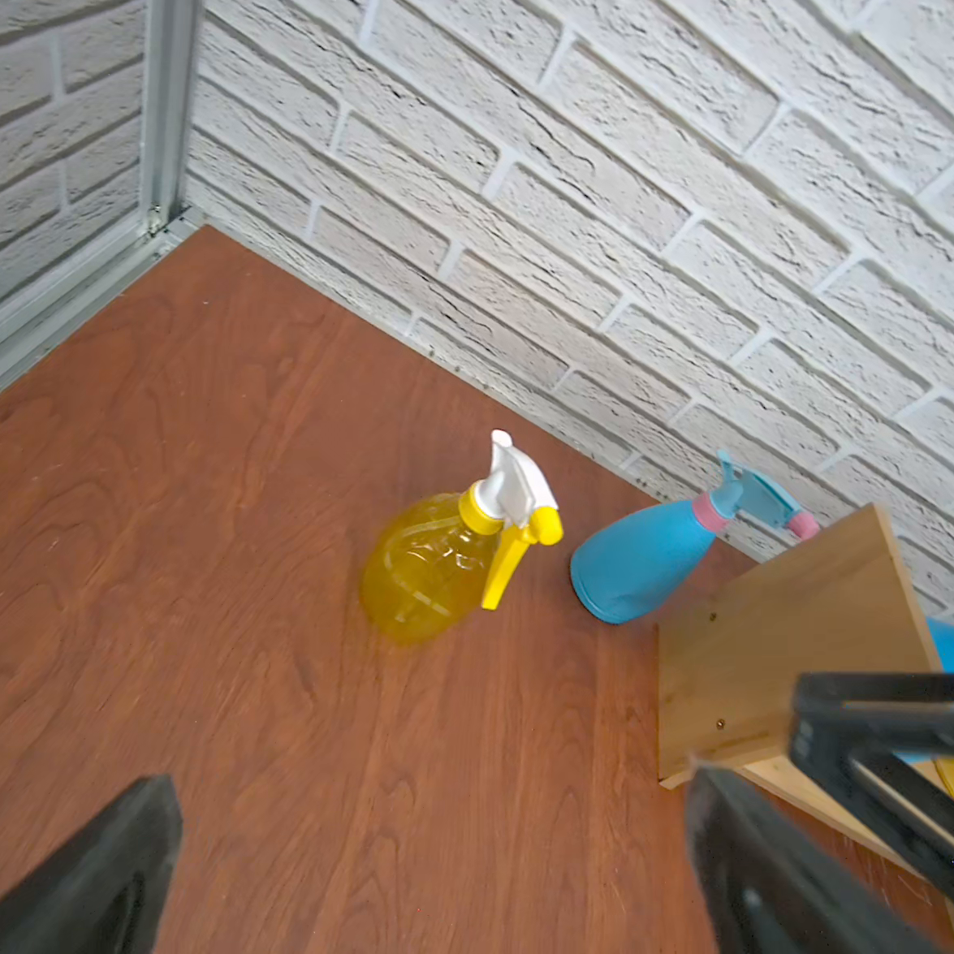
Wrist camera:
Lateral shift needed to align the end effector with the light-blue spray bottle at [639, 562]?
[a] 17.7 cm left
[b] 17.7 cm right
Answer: [b] 17.7 cm right
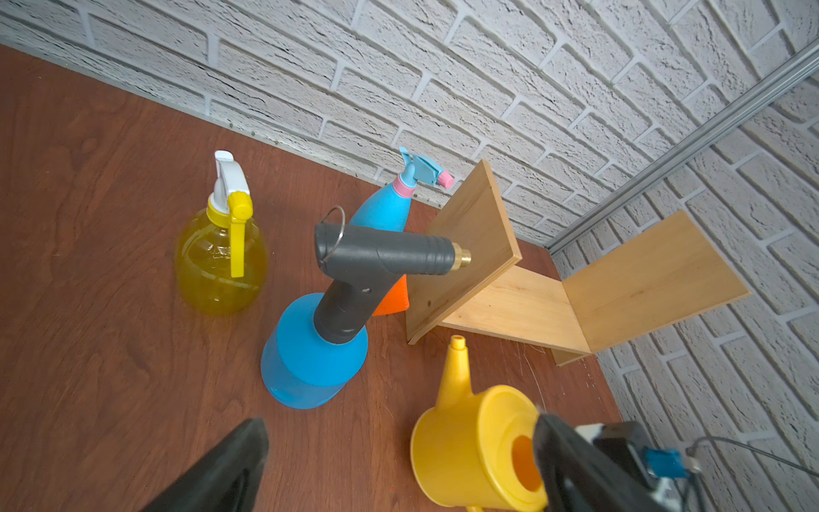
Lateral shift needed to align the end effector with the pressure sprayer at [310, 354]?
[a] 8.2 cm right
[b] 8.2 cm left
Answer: [b] 8.2 cm left
